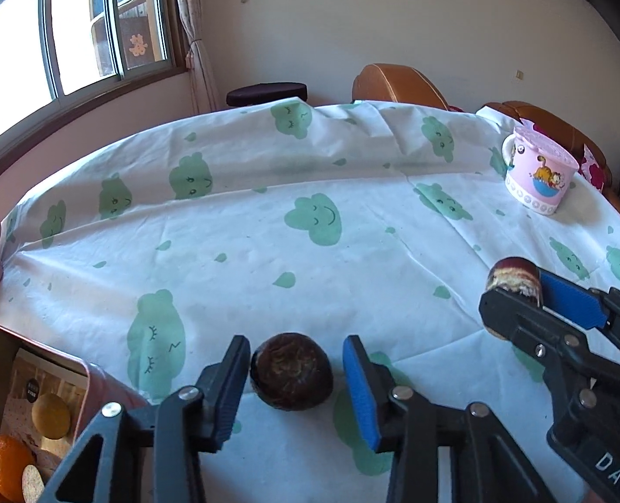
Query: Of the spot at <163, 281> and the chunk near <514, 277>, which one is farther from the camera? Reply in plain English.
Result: Between the chunk near <514, 277> and the spot at <163, 281>, the one lying at greater depth is the spot at <163, 281>.
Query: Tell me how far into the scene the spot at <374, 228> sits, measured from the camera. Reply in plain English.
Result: The camera is separated from the spot at <374, 228> by 0.203 m.
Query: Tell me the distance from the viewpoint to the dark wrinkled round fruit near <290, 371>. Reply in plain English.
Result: The z-distance from the camera to the dark wrinkled round fruit near <290, 371> is 0.101 m.
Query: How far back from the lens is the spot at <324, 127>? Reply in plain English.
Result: The spot at <324, 127> appears at a camera distance of 0.260 m.
